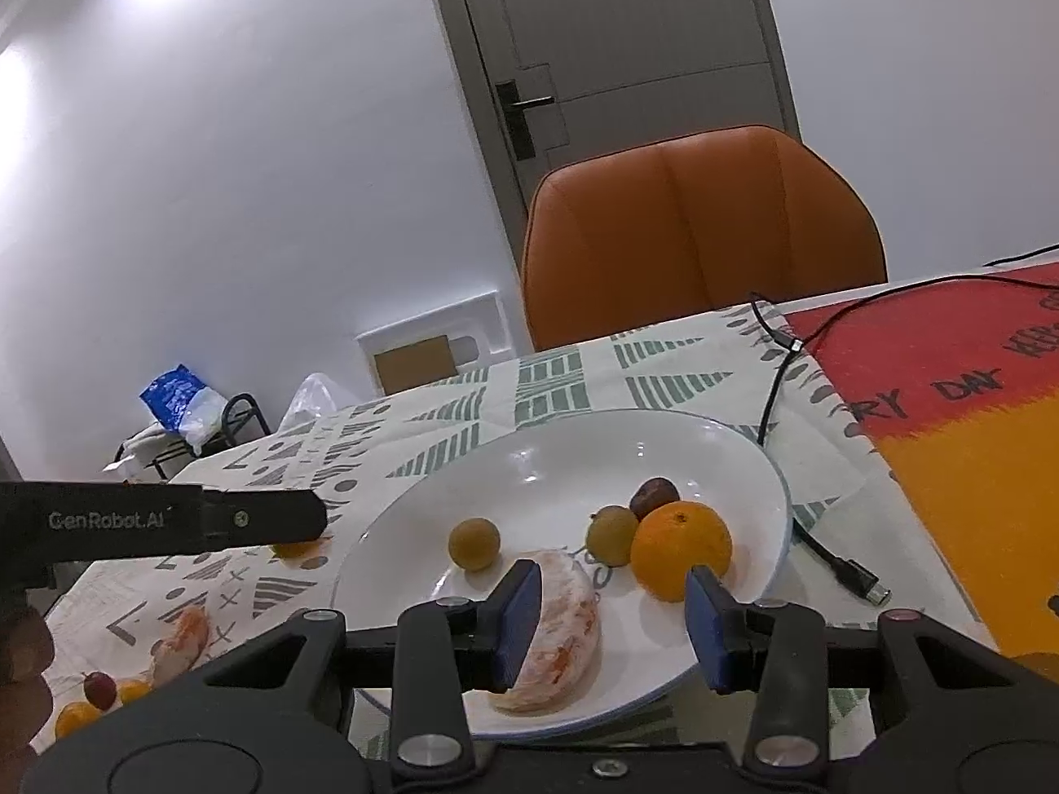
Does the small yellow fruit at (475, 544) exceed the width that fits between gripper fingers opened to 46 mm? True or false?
False.

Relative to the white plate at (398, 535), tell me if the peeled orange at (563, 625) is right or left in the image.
Right.

